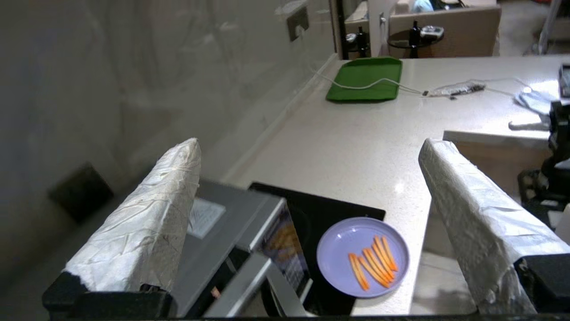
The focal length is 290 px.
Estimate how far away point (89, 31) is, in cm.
59.8
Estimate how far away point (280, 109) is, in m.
1.183
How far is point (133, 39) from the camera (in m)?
0.673
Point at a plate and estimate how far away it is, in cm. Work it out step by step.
Position in the image: (349, 236)
Edge pixels: (317, 257), (409, 257)
Size in pixels = 409 − 317 = 92 px
Physical size ≈ 20.0 cm
Depth = focal length × physical size ÷ size in pixels = 290 × 20.0 ÷ 92 = 63.0 cm
